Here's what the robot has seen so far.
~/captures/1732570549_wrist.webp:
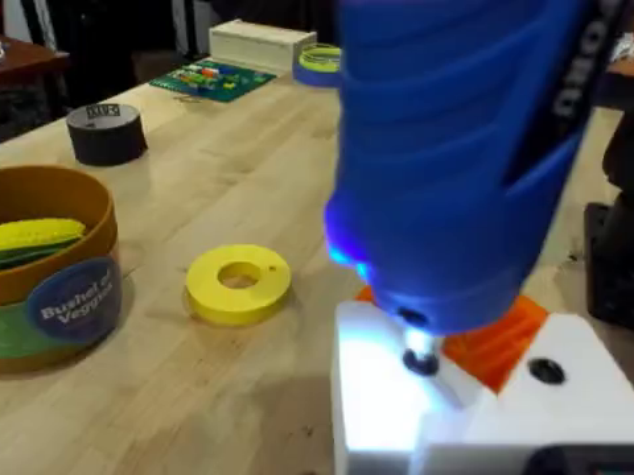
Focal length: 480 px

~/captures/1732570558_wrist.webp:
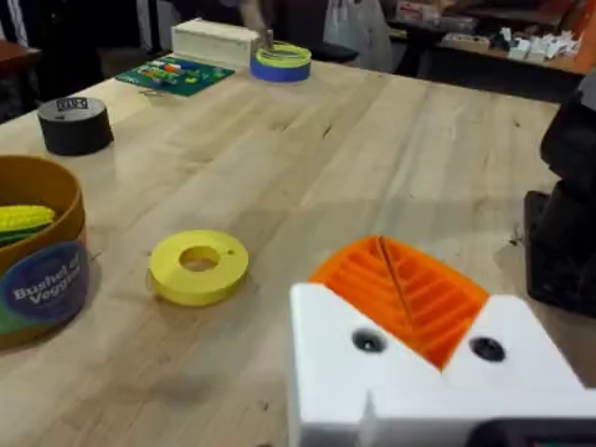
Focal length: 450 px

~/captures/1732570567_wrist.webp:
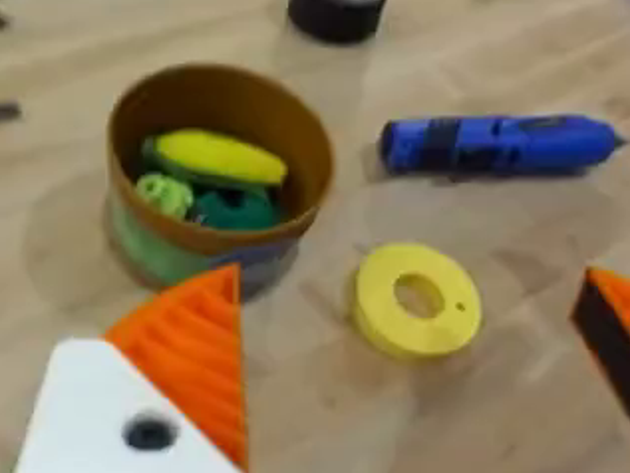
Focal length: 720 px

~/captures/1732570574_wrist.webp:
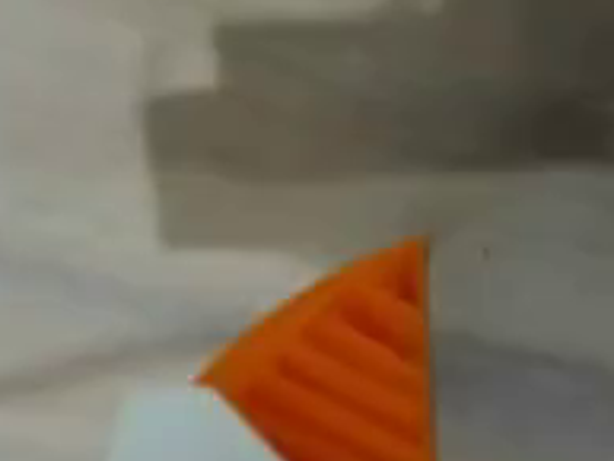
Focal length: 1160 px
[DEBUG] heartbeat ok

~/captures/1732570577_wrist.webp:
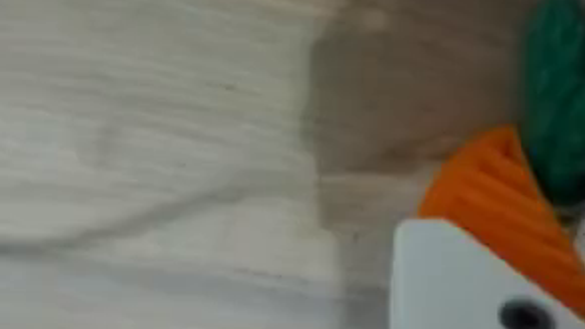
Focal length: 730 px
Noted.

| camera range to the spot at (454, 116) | 0.191 meters. |
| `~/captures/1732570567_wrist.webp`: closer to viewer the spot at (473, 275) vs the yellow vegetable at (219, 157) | The yellow vegetable at (219, 157). |
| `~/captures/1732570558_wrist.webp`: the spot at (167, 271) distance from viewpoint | 0.389 meters. |
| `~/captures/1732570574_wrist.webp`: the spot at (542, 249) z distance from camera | 0.239 meters. |
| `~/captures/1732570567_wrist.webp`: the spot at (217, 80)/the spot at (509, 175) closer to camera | The spot at (217, 80). |
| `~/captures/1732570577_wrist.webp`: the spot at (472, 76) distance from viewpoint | 0.184 meters. |
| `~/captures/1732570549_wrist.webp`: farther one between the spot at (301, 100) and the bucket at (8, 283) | The spot at (301, 100). |
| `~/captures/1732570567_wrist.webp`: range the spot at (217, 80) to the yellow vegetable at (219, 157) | 0.057 meters. |
